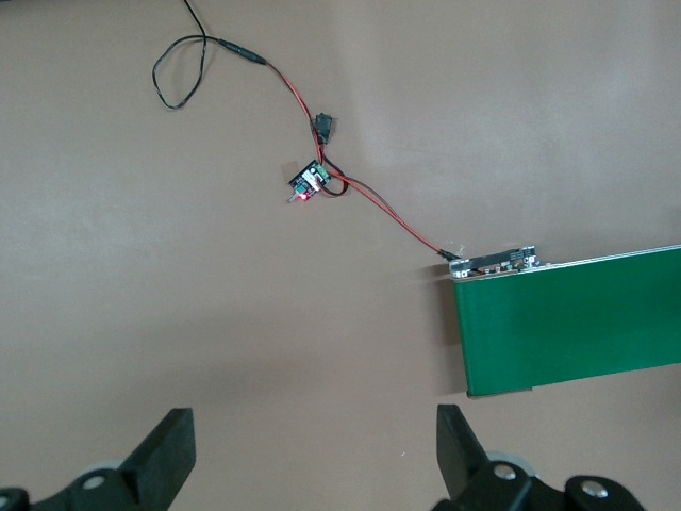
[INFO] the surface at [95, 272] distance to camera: 58 centimetres
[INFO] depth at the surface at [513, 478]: 10 centimetres
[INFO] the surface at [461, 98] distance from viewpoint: 56 centimetres
